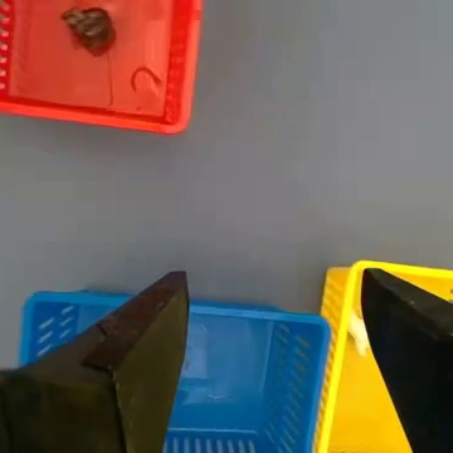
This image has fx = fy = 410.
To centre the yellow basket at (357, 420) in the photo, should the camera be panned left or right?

right

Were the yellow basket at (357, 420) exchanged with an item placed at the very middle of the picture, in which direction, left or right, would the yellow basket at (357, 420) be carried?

left

